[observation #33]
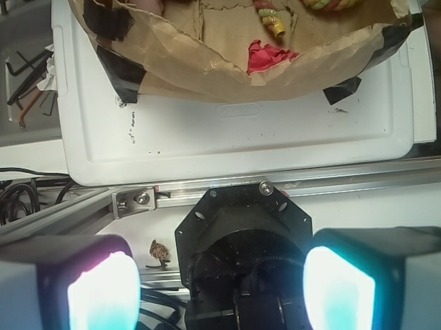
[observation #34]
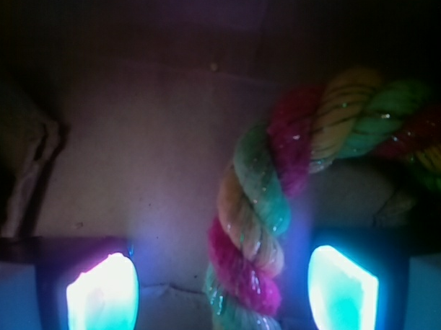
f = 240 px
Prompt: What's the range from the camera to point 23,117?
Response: Estimated at 46 millimetres.

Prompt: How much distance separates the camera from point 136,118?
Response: 50 millimetres or so.

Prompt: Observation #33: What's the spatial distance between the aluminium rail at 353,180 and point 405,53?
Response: approx 165 millimetres

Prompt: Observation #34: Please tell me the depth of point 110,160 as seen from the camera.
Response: It's about 50 millimetres away.

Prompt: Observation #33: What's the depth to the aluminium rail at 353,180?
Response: That's 279 millimetres.

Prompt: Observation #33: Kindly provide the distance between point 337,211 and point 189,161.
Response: Best guess: 189 millimetres.

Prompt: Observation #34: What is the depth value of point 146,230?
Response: It's 50 millimetres away.

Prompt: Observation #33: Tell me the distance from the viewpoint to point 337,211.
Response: Its depth is about 289 millimetres.

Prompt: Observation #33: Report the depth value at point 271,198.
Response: Roughly 254 millimetres from the viewpoint.

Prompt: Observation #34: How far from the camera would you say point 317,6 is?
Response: About 46 millimetres.

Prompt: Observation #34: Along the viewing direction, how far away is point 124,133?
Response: Around 50 millimetres.

